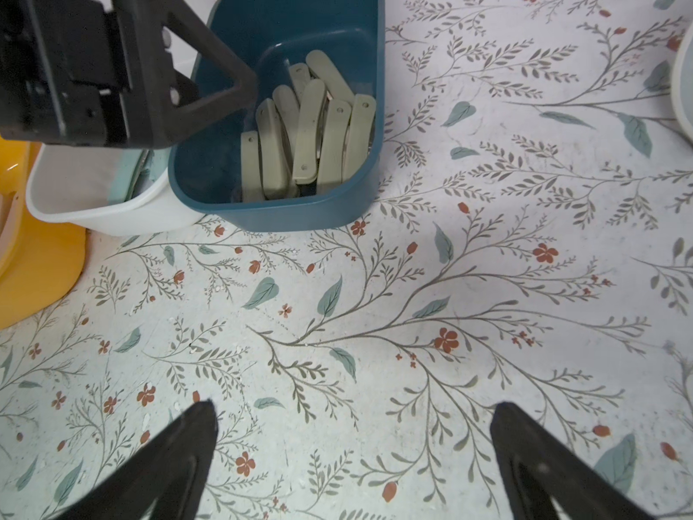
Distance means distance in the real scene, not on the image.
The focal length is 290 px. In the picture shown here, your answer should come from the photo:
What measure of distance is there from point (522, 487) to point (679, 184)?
24.1cm

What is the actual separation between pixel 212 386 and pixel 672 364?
310 millimetres

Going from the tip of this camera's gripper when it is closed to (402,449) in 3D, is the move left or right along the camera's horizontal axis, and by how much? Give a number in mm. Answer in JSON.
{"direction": "right", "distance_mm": 33}

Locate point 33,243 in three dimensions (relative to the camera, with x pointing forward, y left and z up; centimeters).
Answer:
(26.9, 28.2, 1.4)

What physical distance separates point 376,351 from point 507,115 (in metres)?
0.215

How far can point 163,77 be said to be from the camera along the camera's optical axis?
12.7 cm

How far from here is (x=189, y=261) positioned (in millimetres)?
281

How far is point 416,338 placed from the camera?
0.208 meters

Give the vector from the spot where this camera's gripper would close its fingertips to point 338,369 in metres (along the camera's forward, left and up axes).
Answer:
(0.119, 0.009, -0.026)

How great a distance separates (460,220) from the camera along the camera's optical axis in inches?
8.92

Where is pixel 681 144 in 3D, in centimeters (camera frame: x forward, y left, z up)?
(20.2, -24.3, 7.8)

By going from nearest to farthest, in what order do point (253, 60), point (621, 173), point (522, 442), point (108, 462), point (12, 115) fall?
1. point (522, 442)
2. point (12, 115)
3. point (621, 173)
4. point (108, 462)
5. point (253, 60)

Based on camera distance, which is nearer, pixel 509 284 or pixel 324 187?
pixel 509 284

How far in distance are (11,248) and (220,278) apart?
0.562ft

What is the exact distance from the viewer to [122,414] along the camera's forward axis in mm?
249

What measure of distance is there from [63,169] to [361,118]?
29.5 centimetres

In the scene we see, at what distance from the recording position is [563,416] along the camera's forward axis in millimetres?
174

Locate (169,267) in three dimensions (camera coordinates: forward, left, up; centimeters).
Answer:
(28.5, 17.0, -0.6)

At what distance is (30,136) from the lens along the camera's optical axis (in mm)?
125

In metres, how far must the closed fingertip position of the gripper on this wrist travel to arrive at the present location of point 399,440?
0.118

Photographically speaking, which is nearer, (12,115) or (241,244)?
(12,115)

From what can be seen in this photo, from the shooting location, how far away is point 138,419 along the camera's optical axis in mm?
244

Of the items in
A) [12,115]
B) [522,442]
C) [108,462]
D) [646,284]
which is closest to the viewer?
[522,442]

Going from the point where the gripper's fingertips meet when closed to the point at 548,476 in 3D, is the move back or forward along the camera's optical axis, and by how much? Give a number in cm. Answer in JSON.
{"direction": "back", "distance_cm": 2.6}

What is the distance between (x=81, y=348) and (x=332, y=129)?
30.2cm

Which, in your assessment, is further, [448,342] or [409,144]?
[409,144]

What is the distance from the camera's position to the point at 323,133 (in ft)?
0.877
